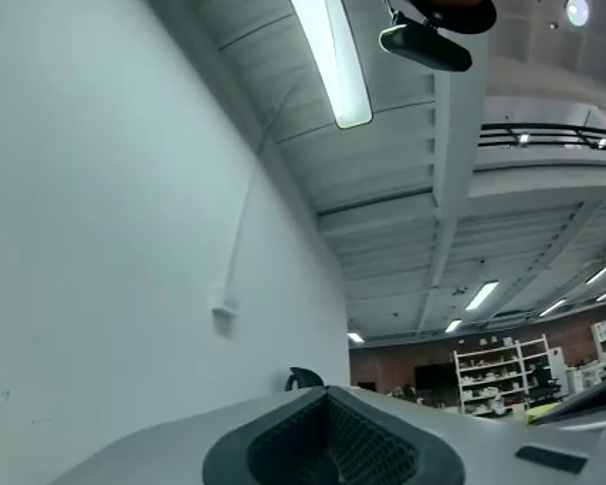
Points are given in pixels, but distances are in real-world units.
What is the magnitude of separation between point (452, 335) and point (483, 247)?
240.8 cm

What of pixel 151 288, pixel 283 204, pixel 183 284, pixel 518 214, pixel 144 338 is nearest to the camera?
pixel 144 338

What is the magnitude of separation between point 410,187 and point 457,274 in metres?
2.020

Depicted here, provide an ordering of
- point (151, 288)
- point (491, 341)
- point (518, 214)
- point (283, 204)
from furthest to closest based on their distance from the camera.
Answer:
point (491, 341) → point (518, 214) → point (283, 204) → point (151, 288)

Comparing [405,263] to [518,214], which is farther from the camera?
[405,263]

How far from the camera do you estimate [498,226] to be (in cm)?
195.0

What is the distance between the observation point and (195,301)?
61.6 centimetres

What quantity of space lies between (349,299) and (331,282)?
5.606 feet

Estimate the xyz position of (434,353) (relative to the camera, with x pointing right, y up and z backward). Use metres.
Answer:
(2.705, -2.210, -3.480)

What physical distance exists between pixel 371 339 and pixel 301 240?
3462mm

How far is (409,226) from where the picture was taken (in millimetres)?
2171

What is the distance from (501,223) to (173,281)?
117.84 inches

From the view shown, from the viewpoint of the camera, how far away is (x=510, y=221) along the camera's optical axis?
186.7cm

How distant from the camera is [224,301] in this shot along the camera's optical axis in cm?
68.3

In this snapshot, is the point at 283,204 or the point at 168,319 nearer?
the point at 168,319

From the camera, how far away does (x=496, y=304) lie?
3313mm

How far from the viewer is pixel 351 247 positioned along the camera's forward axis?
8.386 ft

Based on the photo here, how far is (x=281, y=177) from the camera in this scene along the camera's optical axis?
4.931 ft

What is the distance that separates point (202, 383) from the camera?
1.736 feet

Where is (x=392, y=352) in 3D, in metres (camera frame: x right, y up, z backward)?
(1.852, -2.248, -3.790)

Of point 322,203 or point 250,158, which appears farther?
point 322,203

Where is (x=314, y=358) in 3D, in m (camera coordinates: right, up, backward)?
(0.068, -0.785, -1.312)

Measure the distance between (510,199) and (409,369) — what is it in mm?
3677
